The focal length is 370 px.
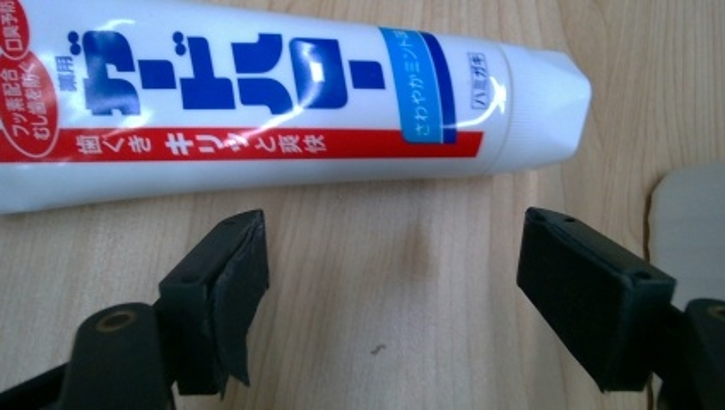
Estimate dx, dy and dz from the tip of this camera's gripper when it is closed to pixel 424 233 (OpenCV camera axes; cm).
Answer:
(1.2, 0.3, 1.3)

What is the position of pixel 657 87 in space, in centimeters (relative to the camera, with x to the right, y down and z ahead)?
(13.1, -5.2, 16.4)

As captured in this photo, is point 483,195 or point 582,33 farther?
point 582,33

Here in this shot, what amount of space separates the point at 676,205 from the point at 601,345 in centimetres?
10.5

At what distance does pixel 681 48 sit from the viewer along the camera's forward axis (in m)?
0.170

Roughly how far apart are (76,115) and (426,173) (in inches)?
3.32

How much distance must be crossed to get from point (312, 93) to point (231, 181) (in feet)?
0.097

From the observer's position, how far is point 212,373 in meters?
0.063

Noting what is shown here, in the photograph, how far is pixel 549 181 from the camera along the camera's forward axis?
142 mm

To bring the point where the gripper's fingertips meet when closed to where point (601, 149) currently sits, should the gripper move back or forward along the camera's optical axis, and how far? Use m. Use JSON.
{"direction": "forward", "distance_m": 0.039}

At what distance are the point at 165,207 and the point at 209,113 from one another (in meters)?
0.035

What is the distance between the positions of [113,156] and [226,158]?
25 millimetres

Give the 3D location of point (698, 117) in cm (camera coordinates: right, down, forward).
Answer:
(15.5, -4.0, 17.0)

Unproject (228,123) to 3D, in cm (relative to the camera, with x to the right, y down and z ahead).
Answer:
(-3.1, -1.9, 8.5)

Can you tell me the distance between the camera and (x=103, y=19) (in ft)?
0.276

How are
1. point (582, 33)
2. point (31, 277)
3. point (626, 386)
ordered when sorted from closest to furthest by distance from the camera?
point (626, 386) → point (31, 277) → point (582, 33)

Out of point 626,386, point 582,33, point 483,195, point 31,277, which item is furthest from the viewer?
point 582,33

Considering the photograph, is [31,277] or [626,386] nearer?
[626,386]

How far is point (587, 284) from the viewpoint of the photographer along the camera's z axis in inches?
2.81

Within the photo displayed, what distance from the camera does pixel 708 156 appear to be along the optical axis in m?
0.169

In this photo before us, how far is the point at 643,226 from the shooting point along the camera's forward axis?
6.06 inches

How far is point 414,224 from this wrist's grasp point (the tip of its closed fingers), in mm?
15

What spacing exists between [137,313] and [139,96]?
50 millimetres

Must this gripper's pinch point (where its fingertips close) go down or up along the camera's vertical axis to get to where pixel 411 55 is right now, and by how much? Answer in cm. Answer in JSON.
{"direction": "up", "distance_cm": 4.3}

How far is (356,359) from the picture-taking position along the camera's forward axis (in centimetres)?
11.5

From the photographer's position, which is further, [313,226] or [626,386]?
[313,226]

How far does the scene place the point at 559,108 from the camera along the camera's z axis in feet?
0.322
